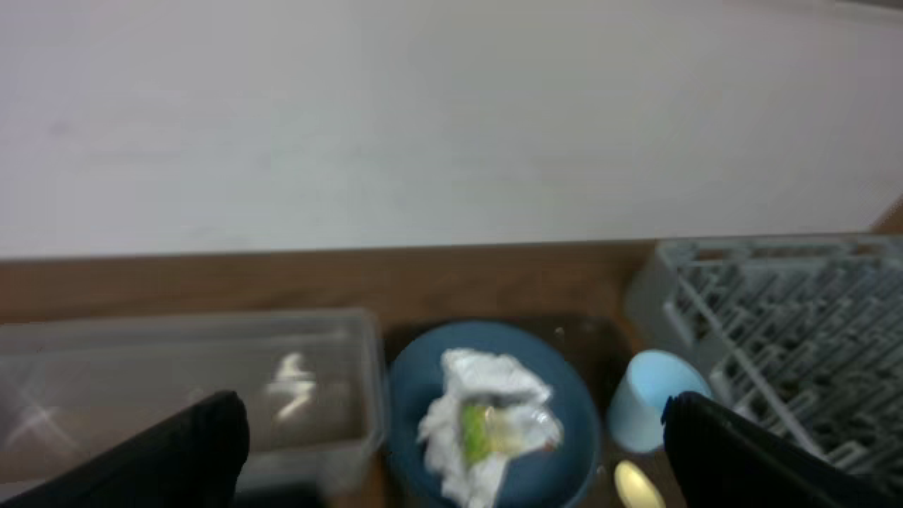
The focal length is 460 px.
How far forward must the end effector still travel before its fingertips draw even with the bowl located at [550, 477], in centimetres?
about 21.5 centimetres
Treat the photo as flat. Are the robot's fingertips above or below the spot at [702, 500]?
above
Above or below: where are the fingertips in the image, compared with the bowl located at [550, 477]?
above
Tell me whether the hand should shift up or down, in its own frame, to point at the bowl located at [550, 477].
down
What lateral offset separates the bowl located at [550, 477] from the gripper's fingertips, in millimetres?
88 millimetres right
